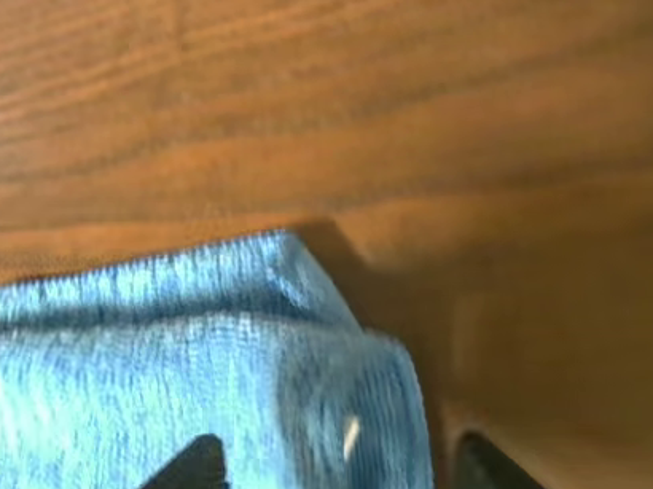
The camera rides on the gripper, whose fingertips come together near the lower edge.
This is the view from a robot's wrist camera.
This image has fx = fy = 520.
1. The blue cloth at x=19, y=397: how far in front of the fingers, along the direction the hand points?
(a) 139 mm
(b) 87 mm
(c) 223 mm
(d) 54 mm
d
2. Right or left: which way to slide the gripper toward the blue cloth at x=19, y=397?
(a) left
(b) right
a
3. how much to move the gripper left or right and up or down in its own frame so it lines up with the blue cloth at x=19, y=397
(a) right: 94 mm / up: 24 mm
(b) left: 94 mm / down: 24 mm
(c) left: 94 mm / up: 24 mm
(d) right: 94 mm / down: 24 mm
b
